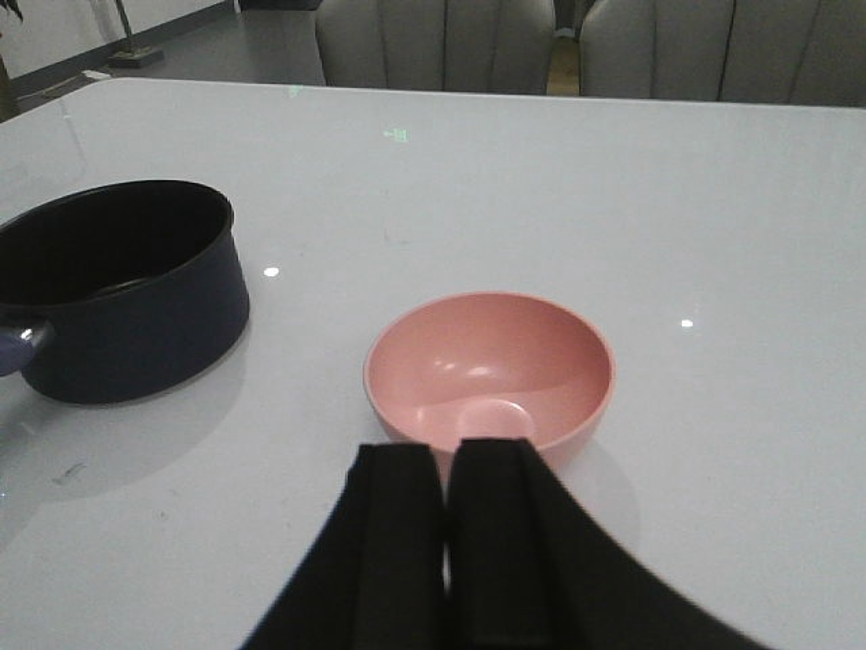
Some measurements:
(1) which way to nudge the arm for the pot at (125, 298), left or right
Solution: Left
(2) How long is a straight line from the fingertips to the pink bowl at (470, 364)? Answer in centimetres.
Solution: 29.8 centimetres
(3) The pot — how far ahead of the fingertips along the approach axis? Answer in centimetres.
Solution: 26.5 centimetres
